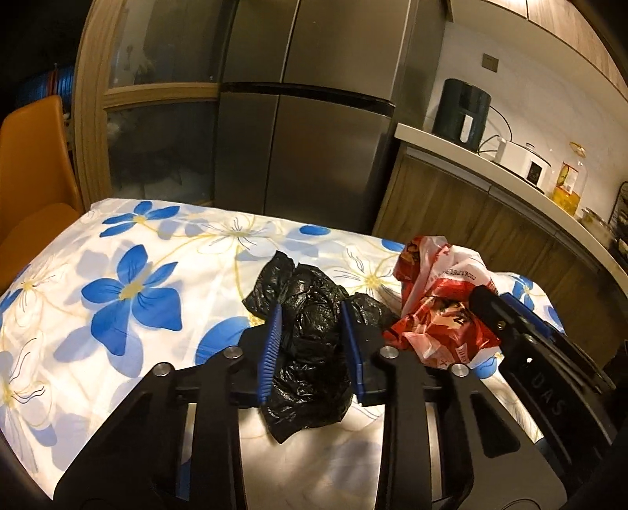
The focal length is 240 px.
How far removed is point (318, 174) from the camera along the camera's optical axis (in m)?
0.712

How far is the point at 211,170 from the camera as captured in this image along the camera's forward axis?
3.404ft

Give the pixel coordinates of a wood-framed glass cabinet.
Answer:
[157,117]

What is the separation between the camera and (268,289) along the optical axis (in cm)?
15.3

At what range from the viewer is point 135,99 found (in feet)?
1.791

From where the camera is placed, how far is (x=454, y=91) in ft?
2.261

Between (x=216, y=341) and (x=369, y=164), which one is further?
(x=369, y=164)

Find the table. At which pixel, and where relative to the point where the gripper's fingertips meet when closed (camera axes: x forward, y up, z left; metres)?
(129, 243), offset (0.060, 0.041, 0.183)

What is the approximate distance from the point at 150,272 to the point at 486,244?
32.67 inches

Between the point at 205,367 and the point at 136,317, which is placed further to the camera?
the point at 136,317

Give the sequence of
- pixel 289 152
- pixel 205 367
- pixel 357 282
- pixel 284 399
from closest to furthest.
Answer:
pixel 205 367
pixel 284 399
pixel 357 282
pixel 289 152

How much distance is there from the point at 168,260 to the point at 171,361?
10.0 centimetres

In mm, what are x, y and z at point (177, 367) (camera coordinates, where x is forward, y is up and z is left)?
(113, -70, 80)

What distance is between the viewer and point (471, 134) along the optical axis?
0.713m

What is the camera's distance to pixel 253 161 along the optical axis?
2.728 ft

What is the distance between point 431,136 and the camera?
57.9cm

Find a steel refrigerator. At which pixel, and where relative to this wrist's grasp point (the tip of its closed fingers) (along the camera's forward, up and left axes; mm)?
(306, 117), offset (516, 434, 15)

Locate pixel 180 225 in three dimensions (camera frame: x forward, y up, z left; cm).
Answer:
(23.6, 2.7, 14.4)

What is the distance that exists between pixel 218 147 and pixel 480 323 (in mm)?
1063

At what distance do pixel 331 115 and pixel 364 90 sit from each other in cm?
12.5

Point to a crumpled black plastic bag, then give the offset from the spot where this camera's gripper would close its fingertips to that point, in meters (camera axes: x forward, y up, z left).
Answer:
(310,349), offset (-0.017, -0.015, 0.000)

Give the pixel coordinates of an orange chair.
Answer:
[31,176]
